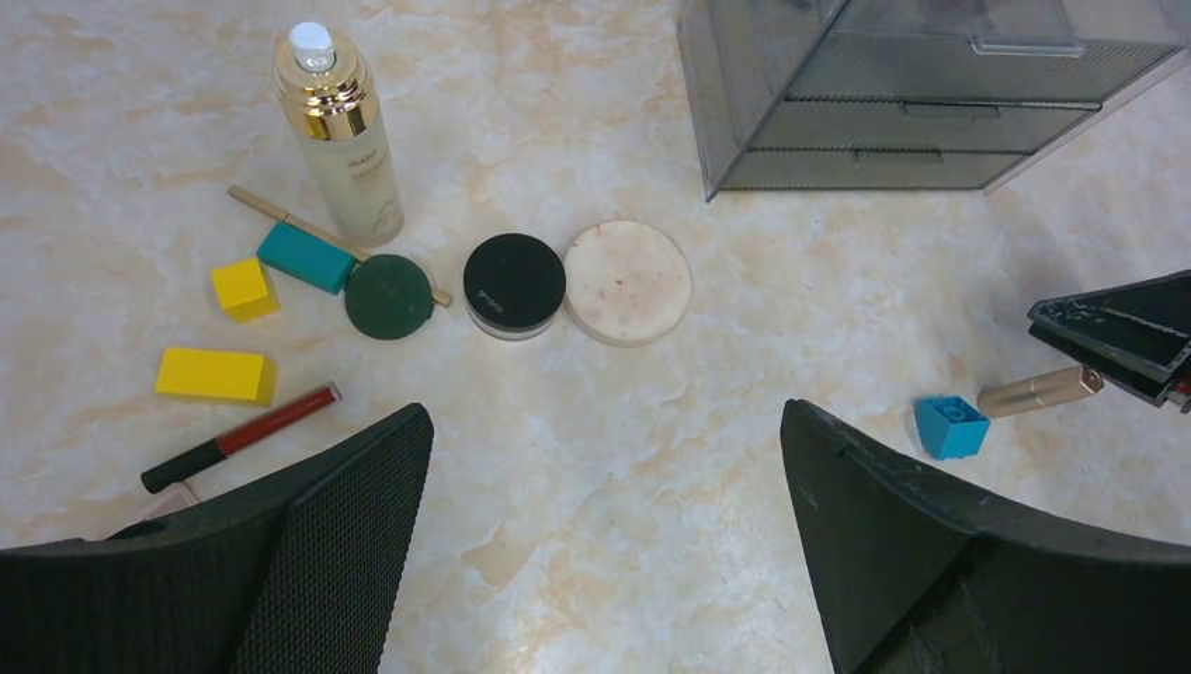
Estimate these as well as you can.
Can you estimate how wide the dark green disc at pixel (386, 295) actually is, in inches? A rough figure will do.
About 2 in.

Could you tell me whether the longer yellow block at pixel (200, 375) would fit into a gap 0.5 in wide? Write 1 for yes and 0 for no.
0

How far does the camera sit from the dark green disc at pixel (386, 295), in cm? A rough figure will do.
About 37 cm.

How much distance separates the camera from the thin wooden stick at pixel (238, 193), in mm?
About 375 mm.

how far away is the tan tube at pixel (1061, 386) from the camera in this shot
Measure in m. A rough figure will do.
About 0.38 m.

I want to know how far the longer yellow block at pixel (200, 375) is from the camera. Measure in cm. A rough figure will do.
About 32 cm.

